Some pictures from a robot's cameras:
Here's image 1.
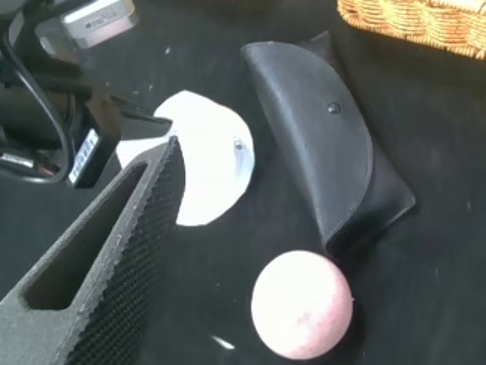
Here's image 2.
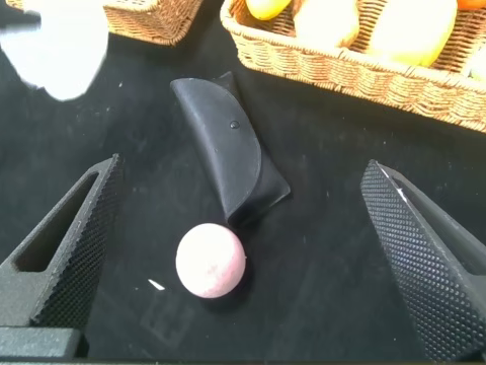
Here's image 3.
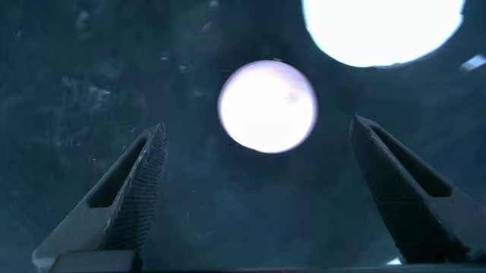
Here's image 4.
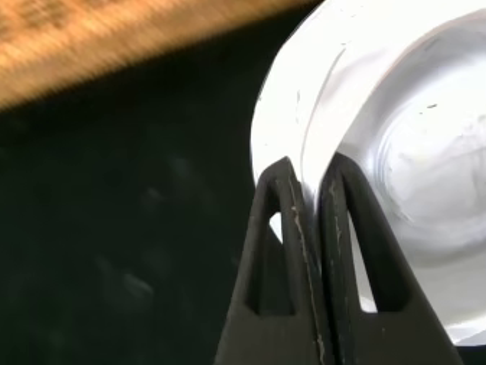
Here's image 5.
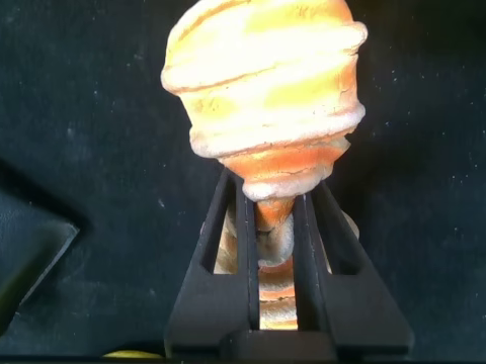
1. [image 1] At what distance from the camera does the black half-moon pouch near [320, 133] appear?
It's 33.6 cm away.
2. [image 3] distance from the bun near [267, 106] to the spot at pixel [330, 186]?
Around 12.9 cm.
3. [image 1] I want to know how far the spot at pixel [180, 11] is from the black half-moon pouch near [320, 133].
Approximately 22.4 cm.
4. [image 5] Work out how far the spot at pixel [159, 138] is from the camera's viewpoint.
The depth is 12.9 cm.
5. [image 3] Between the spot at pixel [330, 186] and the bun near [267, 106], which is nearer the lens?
the bun near [267, 106]
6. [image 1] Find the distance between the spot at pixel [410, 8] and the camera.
Approximately 31.5 cm.
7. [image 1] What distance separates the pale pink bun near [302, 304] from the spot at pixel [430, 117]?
About 16.0 cm.
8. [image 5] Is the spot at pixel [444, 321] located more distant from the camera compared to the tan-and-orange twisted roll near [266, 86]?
Yes.
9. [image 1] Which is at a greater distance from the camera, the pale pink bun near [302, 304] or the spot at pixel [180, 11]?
My answer is the spot at pixel [180, 11].
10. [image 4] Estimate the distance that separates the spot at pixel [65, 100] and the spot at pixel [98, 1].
My estimate is 5.3 cm.
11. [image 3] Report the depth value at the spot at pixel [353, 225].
I'd estimate 27.1 cm.
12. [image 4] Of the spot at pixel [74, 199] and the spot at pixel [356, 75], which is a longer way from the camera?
The spot at pixel [74, 199] lies farther out.
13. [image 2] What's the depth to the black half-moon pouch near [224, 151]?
That's 32.9 cm.
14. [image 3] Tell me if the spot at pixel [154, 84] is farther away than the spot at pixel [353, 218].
No.
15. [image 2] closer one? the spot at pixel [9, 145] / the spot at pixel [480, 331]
That's the spot at pixel [480, 331].
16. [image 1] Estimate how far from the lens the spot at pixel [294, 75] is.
I'd estimate 35.9 cm.
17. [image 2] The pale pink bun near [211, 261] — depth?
The camera is 29.6 cm from the pale pink bun near [211, 261].
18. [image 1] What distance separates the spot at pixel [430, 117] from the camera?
Its depth is about 33.5 cm.
